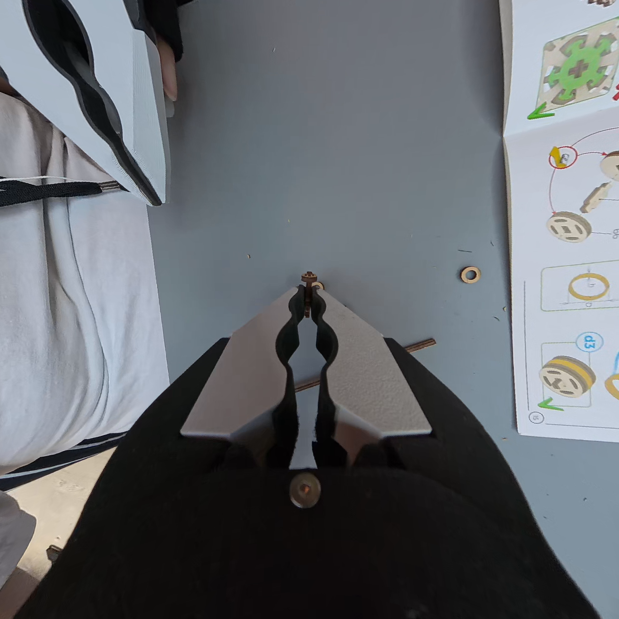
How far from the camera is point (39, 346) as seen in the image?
206 millimetres

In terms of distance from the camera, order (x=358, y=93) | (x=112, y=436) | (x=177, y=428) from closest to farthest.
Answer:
(x=177, y=428), (x=358, y=93), (x=112, y=436)

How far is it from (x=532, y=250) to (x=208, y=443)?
0.524ft

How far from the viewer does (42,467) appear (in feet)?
1.167

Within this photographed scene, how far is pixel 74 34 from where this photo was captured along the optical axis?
0.396 feet

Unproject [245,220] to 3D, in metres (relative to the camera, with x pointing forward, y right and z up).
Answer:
(0.182, -0.045, 0.063)

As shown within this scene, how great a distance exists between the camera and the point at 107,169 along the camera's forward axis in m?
0.123

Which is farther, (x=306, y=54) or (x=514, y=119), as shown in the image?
(x=306, y=54)

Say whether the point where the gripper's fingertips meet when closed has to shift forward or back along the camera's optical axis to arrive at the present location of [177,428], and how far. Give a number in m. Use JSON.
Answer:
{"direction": "back", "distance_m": 0.088}

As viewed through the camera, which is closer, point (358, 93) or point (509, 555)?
point (509, 555)

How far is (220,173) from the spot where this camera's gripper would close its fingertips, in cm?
10.9

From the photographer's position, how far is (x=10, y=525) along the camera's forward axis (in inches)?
8.38

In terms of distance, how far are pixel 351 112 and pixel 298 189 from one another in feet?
0.167

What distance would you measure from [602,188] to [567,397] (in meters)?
0.099

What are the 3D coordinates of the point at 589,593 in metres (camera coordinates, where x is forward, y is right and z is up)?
(0.139, 0.150, -0.152)

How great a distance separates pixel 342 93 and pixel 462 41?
0.061m

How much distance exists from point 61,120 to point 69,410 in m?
0.245

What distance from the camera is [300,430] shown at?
18.9 centimetres

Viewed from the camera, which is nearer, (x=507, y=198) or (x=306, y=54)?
(x=507, y=198)

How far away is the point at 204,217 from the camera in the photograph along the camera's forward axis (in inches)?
7.65

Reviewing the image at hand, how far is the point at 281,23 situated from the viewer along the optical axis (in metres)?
0.157

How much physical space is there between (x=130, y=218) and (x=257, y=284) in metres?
0.158

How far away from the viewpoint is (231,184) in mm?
183

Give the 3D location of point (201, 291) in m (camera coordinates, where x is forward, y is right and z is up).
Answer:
(0.204, -0.085, 0.014)

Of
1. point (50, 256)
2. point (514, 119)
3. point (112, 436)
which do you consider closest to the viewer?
point (514, 119)

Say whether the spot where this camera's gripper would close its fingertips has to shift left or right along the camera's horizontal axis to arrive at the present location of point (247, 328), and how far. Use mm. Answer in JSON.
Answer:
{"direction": "left", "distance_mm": 22}

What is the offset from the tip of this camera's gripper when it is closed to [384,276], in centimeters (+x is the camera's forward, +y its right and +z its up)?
(0.2, 4.6, 0.7)
